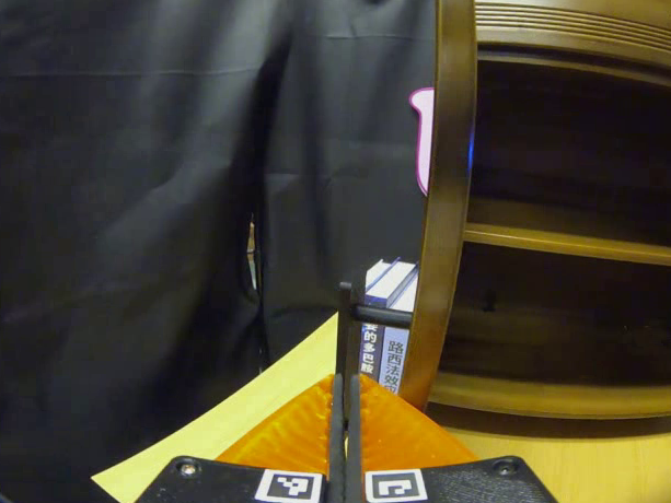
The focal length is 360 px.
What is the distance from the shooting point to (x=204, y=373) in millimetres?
713

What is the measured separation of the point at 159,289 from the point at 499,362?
60.8cm

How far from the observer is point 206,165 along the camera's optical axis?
0.565 m

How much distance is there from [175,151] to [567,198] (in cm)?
69.2

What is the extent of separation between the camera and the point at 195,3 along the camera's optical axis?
0.423 meters

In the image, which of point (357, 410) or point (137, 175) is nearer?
point (357, 410)

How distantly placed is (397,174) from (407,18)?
16.66 inches

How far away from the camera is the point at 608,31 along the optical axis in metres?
0.203

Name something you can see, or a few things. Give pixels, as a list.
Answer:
- book spines [396, 351]
- table [614, 486]

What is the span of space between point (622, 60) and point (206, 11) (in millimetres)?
634

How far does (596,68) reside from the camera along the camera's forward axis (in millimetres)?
228

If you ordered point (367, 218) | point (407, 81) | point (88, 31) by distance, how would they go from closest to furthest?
point (88, 31)
point (407, 81)
point (367, 218)

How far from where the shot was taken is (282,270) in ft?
2.703

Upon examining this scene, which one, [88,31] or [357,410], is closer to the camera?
[357,410]

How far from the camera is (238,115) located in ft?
1.894

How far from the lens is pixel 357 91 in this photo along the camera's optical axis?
708mm

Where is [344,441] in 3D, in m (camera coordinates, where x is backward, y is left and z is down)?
(-0.094, -0.002, 0.067)

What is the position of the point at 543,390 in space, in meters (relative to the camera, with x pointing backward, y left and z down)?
(-0.454, -0.328, 0.267)
